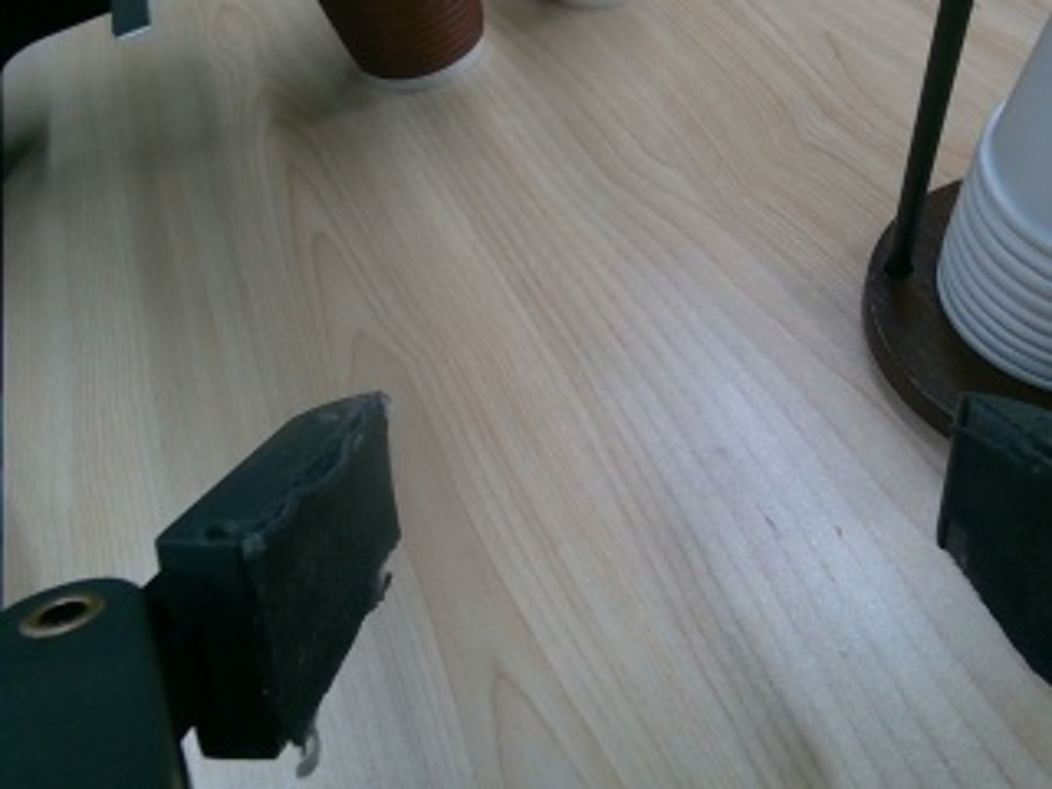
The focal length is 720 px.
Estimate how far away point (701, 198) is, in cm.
25.9
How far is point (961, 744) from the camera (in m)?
0.157
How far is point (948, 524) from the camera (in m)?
0.098
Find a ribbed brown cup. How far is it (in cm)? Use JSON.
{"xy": [406, 37], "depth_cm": 30.4}
